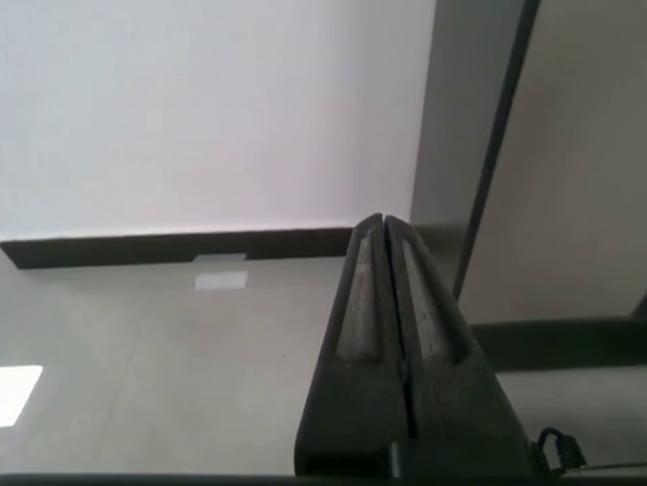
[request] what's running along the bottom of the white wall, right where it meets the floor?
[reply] a dark baseboard
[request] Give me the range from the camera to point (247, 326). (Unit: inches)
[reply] 26.9
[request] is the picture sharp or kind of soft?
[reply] kind of soft and hazy
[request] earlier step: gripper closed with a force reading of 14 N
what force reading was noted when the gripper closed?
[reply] 14 N
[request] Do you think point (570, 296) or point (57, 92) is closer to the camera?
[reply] point (570, 296)
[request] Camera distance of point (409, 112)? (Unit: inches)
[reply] 23.4
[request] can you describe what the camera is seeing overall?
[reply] it's a view past a closed dark gripper toward the corner of a mostly empty room. there's a pale wall with a dark strip along its base, a shiny light floor, and a grey upright section to the right. a bit of black cable shows near the bottom right.
